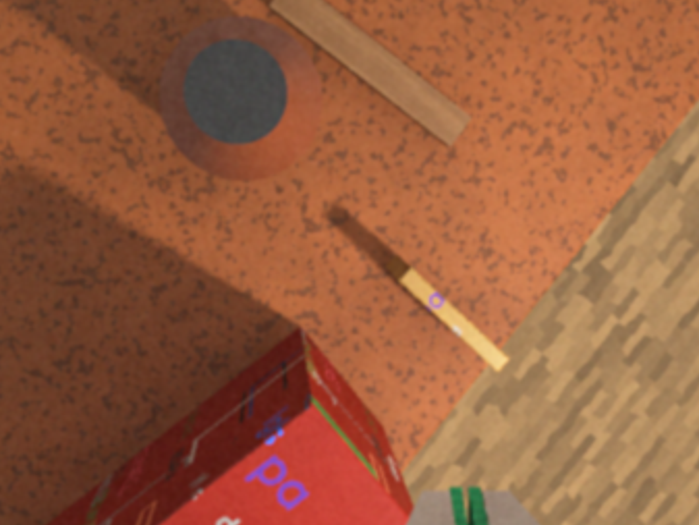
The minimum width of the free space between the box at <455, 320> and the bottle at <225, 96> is 71 millimeters.
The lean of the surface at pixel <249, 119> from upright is 90°.
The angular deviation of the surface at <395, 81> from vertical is 90°.
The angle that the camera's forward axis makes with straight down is 9°.
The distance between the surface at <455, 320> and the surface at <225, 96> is 177 millimeters.
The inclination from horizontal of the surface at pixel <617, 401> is 0°.
